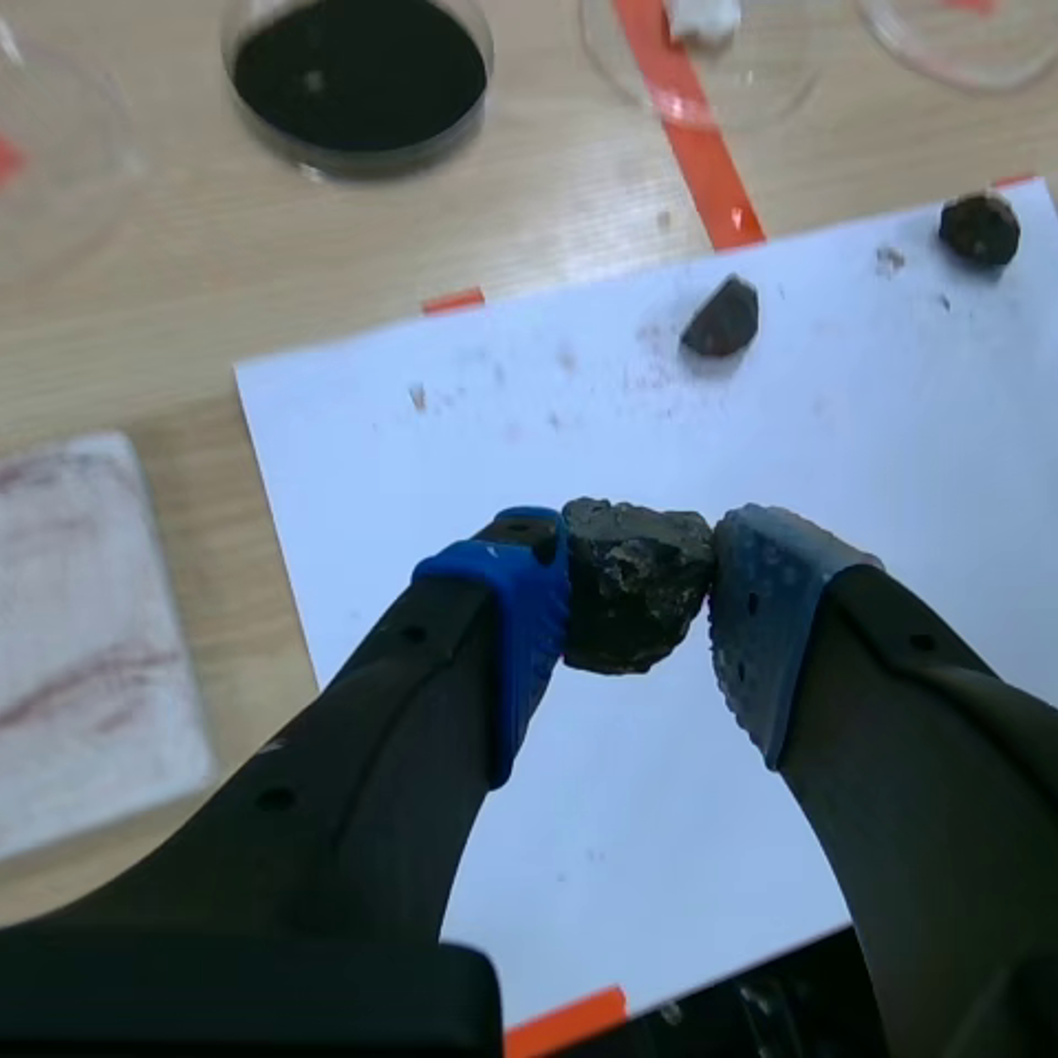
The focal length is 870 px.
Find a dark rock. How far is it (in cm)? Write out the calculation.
Pixel: (633, 583)
Endpoints: (638, 505), (638, 673)
Apparent size = 673 - 505 = 168 px
Actual size ~ 2.9 cm
Distance = focal length * actual size / apparent size = 870 * 2.9 / 168 = 15.0 cm
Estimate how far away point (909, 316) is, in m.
0.296
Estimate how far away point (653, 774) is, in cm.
24.6
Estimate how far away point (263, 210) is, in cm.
27.4
